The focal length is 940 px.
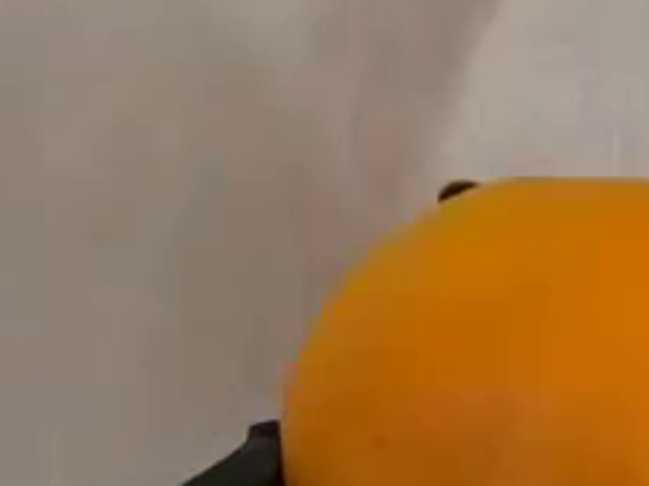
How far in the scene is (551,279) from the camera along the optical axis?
82 mm

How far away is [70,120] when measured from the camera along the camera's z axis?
0.170m

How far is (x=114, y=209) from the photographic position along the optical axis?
0.170m

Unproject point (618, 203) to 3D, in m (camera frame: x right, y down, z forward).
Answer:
(0.029, -0.004, 0.090)

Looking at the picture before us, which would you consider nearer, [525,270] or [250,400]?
[525,270]

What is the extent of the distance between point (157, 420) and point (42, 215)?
0.040 m

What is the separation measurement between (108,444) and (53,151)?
0.051 metres

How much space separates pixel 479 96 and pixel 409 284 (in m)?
0.084

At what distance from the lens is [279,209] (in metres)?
0.168

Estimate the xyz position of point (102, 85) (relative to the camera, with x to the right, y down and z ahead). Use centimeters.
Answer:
(-3.6, -2.6, 16.9)

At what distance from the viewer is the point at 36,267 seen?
17.1 cm

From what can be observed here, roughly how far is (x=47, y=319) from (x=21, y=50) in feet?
0.148

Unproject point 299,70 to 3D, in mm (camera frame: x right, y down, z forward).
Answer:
(-3, -29, 167)

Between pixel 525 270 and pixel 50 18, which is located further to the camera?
pixel 50 18

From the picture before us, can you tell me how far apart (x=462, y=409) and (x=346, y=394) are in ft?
0.039

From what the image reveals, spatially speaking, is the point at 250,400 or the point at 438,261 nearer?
the point at 438,261

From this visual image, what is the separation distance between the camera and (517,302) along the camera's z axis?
8.1cm

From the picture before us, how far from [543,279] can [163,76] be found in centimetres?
10.2

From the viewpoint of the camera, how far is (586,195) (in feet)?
0.306

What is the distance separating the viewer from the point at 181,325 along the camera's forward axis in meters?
0.170

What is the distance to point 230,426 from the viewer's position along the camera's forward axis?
170 millimetres
